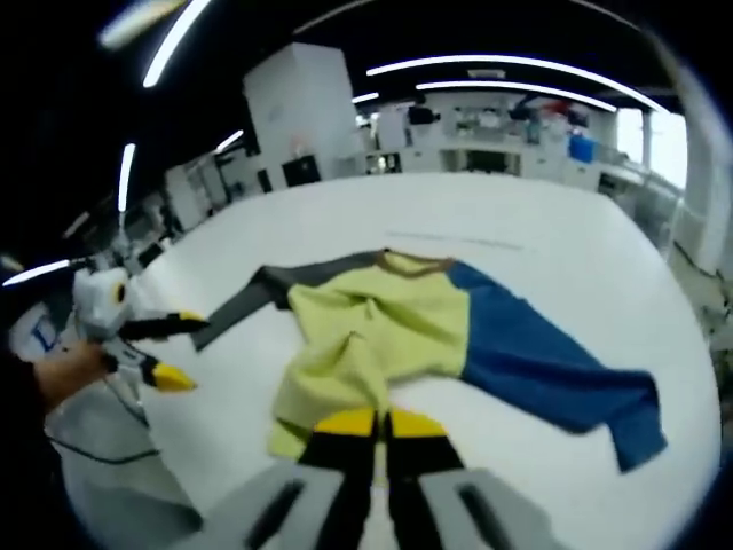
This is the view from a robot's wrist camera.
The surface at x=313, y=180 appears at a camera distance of 2.27 m.
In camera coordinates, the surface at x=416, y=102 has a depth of 3.31 m.
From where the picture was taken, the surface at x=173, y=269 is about 0.72 m away.
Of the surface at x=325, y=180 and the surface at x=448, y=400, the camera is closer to the surface at x=448, y=400.
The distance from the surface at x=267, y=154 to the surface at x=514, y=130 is 4.84 m.
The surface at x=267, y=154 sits 2.31 m from the camera.
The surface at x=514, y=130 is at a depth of 3.60 m.
